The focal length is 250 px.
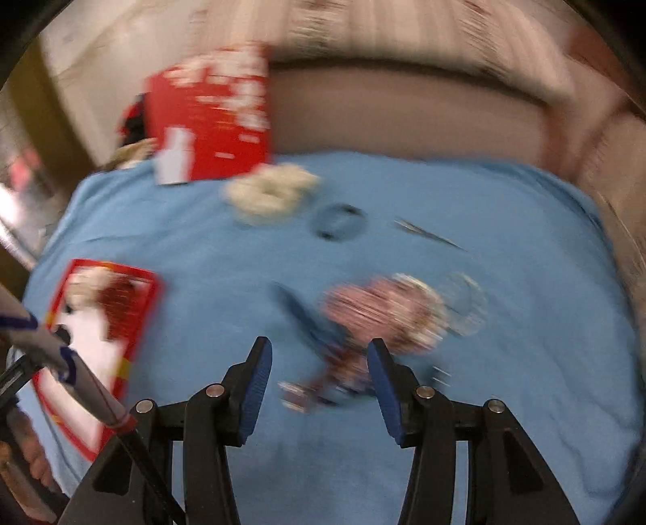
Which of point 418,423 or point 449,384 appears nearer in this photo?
point 418,423

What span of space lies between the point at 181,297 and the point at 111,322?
10.3cm

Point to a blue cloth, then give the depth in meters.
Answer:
[484, 363], 0.192 meters

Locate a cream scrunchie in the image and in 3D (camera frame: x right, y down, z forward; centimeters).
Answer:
[271,194], at (-6.2, -11.0, 30.6)

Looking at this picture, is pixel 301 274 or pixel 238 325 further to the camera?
pixel 301 274

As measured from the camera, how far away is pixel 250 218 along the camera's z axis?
308 millimetres

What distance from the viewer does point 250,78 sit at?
0.881 feet

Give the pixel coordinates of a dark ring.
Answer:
(339, 222)

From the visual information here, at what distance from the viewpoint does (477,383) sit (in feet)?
0.60

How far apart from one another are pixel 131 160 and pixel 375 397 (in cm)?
74.0

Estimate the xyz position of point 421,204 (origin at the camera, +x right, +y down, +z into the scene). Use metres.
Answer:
(0.141, -0.102, 0.309)

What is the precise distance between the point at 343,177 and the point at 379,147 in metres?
0.12

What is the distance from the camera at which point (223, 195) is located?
352 mm

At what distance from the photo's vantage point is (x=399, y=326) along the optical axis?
0.20 metres

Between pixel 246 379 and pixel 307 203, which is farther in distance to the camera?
pixel 307 203

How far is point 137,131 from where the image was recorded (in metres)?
0.48

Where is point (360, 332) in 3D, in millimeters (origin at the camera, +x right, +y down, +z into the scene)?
(35, 45, 205)

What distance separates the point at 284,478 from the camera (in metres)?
0.16

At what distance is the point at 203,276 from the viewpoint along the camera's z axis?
0.27 meters

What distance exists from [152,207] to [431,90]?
53.6 centimetres

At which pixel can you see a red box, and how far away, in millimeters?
(210, 121), 315 millimeters

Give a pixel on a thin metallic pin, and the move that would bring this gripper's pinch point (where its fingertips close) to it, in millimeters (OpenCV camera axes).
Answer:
(427, 234), offset (131, -91, 149)
